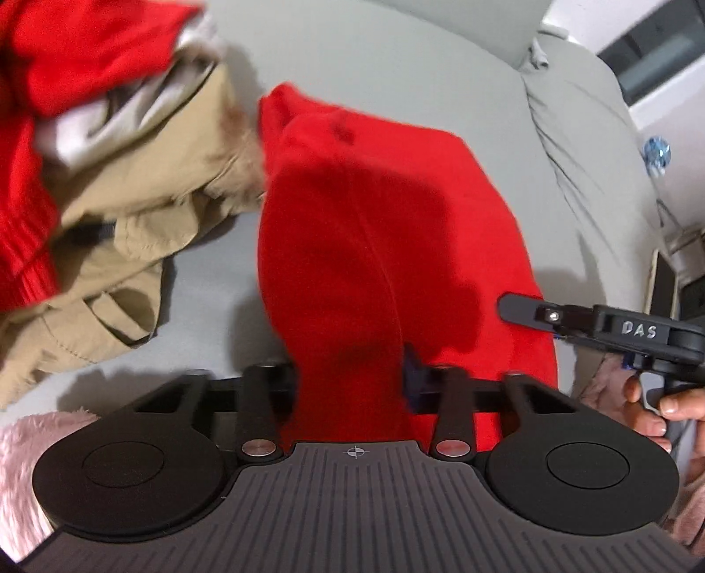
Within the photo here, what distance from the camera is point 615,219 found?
0.377 metres

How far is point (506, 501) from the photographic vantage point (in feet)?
0.149

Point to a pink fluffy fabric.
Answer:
[26, 463]

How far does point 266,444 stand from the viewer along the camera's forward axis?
63 millimetres

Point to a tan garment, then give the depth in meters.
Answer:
[132,211], 0.121 meters

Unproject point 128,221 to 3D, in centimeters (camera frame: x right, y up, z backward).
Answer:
(-10.4, 2.7, -12.1)

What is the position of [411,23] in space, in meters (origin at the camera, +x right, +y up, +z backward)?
(0.084, 0.417, -0.406)

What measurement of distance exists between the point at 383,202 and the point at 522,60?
0.594 metres

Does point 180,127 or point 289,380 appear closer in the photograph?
point 289,380

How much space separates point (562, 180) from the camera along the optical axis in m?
0.411

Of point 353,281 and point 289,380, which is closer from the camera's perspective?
point 289,380

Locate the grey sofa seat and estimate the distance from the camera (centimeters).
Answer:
(352, 66), 30.1 centimeters

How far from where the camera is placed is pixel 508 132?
15.07 inches

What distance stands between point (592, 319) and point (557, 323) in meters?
0.027

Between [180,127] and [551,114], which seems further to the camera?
[551,114]

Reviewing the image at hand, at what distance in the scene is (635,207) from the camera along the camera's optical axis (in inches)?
14.93

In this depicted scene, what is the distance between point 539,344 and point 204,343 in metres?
0.210

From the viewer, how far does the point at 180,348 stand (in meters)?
0.146

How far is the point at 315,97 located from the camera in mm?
263

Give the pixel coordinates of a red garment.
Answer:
(374, 211)

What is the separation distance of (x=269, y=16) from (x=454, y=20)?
35.1 centimetres
